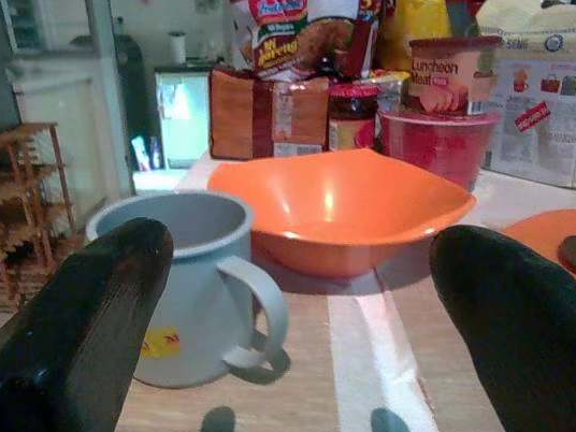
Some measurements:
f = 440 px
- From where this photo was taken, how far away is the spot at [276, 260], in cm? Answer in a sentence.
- The distance between the lens and the spot at [276, 260] is 32.3 centimeters.
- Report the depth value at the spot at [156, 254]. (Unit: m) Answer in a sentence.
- Relative to the camera, the spot at [156, 254] sits at a depth of 0.092 meters.
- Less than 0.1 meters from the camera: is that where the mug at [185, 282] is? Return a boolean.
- False
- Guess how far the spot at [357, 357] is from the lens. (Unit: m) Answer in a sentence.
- Relative to the camera, the spot at [357, 357] sits at a depth of 0.248 meters.
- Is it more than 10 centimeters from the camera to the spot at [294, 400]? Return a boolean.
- True
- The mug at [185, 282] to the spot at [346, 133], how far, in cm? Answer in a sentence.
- As the crow flies, the mug at [185, 282] to the spot at [346, 133] is 36.8 centimeters.
